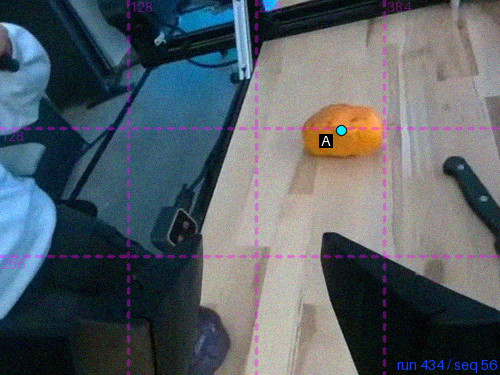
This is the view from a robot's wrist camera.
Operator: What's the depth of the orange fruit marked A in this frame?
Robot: approximately 37.3 cm
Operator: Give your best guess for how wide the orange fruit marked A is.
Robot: approximately 6.1 cm
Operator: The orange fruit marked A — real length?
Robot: approximately 8.9 cm
